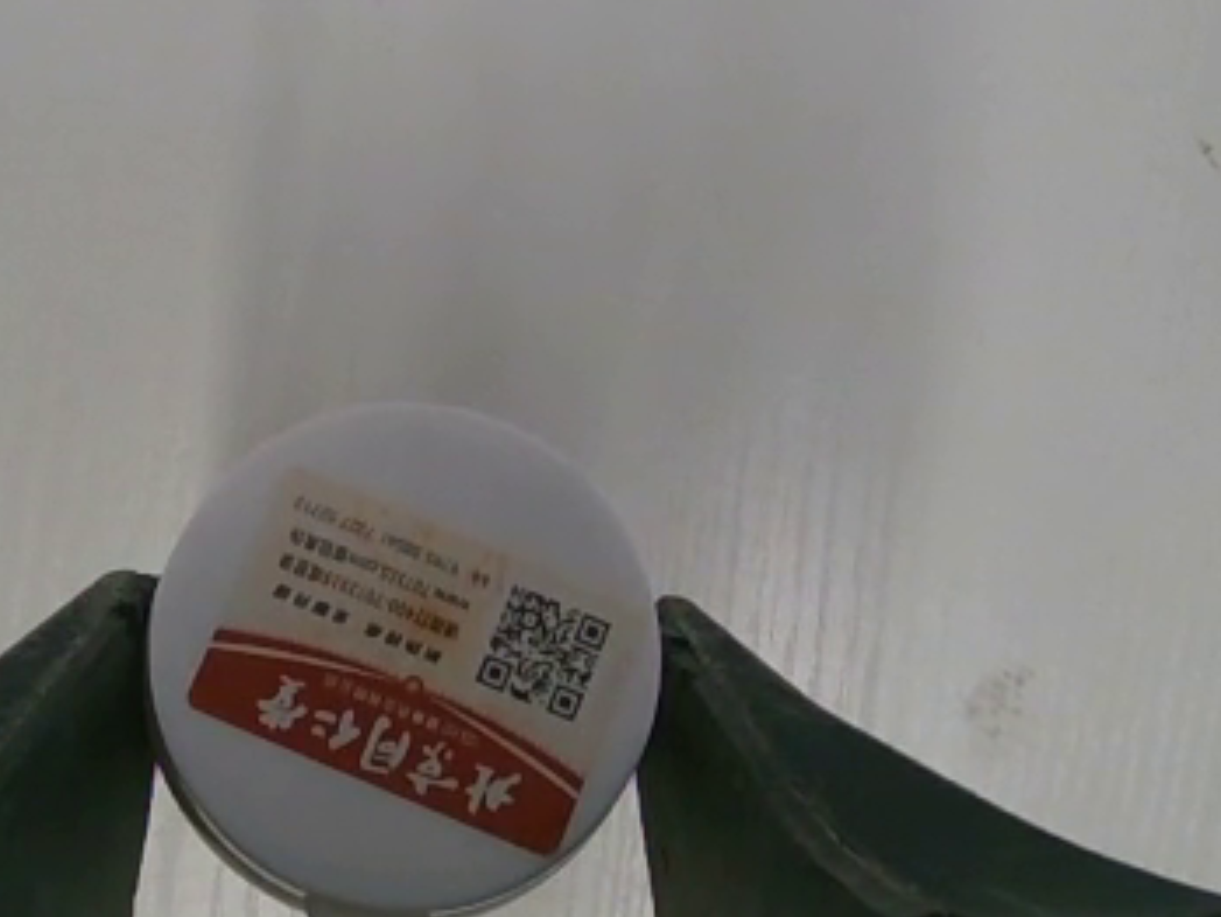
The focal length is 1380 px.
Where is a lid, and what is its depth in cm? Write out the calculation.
Location: (404, 617)
Opposite edges: (225, 840), (584, 481)
Apparent size = √((584 - 225)² + (840 - 481)²) = 508 px
Real size ≈ 4.7 cm
Distance = focal length × real size / apparent size = 1380 × 4.7 / 508 = 12.8 cm
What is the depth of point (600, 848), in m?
0.21
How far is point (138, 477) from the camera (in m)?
0.21
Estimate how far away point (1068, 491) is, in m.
0.21
